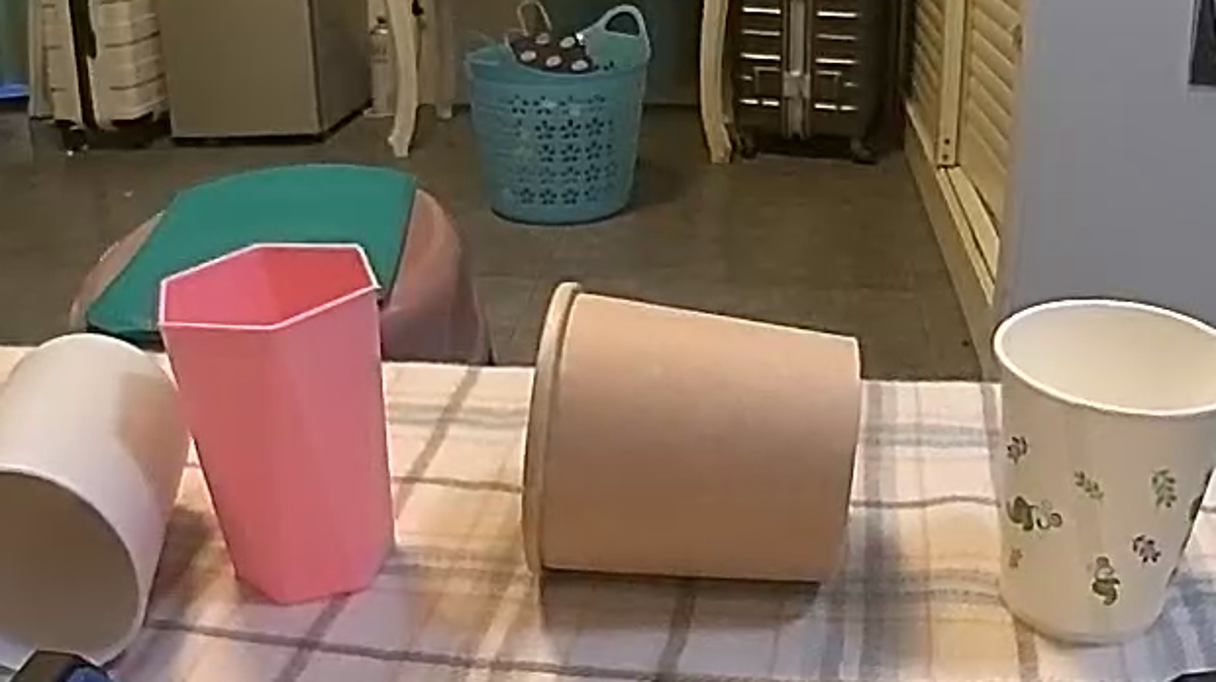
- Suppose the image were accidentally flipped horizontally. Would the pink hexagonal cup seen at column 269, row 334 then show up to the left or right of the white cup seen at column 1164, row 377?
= right
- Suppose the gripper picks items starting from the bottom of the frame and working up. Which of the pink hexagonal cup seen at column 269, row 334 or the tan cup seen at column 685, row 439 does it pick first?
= the tan cup
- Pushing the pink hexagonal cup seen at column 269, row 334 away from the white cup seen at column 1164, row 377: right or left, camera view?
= left
